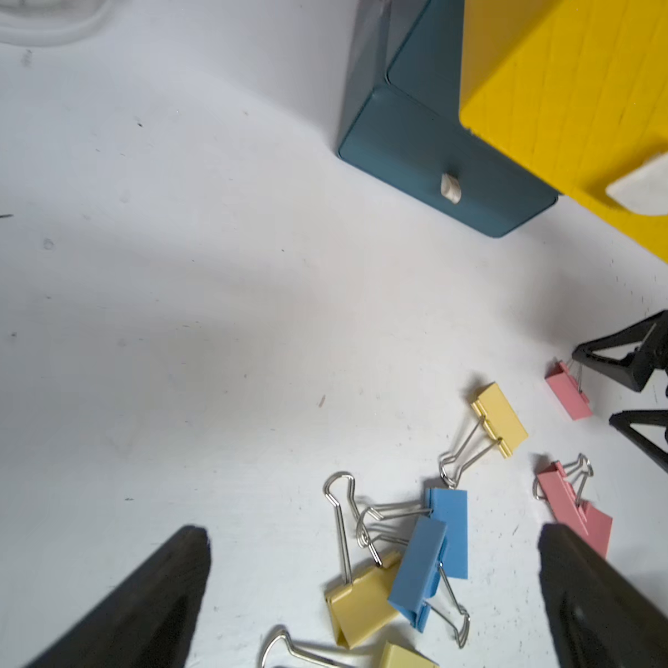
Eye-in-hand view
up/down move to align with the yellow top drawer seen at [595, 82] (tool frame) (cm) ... up 10.0
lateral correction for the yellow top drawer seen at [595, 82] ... right
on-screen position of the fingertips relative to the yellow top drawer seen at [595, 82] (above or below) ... below
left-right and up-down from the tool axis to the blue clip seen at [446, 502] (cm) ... right 4.9 and down 13.1
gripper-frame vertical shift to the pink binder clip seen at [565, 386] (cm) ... down 12.7
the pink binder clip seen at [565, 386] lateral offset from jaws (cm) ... right 18.8
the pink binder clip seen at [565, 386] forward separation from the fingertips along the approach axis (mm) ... 241
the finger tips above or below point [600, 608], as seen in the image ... above
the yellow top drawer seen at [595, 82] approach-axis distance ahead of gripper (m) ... 0.090
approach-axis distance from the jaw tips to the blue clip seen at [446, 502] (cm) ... 11.7
